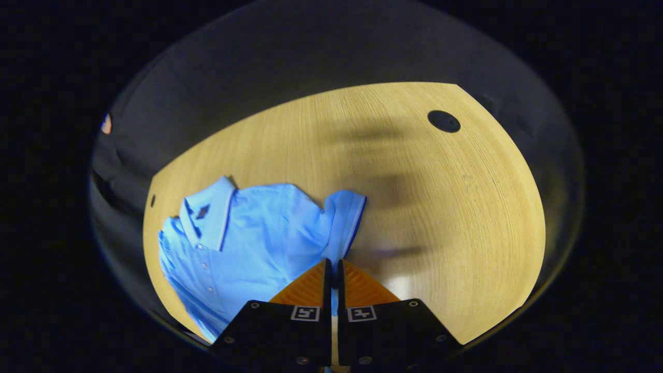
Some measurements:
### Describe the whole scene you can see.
Through a wide fisheye view, a light wood-grain table holds a blue collared shirt lying on its left side. Two gripper jaws with orange parts and black bases marked with black-and-white tags reach in from the bottom. There is a round black disc near the far right of the table, and the surroundings are dark.

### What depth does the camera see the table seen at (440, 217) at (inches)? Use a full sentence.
The table seen at (440, 217) lies at roughly 5.3 inches from the camera.

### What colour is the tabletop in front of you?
Light wood, yellowish tan

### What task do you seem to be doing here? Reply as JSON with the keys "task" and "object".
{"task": "handling a garment on a table, perhaps to fold or straighten it", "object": "blue collared shirt"}

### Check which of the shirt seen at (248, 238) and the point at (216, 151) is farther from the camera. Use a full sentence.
Measured from the camera, the farther of the shirt seen at (248, 238) and the point at (216, 151) is the point at (216, 151).

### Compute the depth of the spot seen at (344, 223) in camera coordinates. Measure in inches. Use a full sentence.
Looking through the camera, the spot seen at (344, 223) is about 5.9 inches away.

